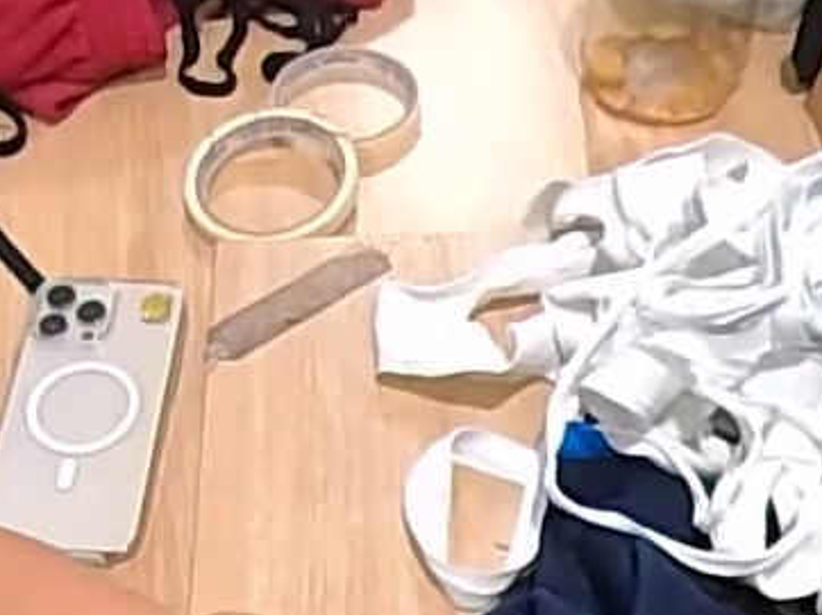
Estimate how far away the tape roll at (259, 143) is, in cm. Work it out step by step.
Edges: (185, 175), (361, 175)
Actual size ≈ 9.7 cm
Size in the image = 361 - 185 = 176 px
Focal length ≈ 1320 px
Depth = focal length · actual size / size in the image = 1320 · 9.7 / 176 = 72.7 cm
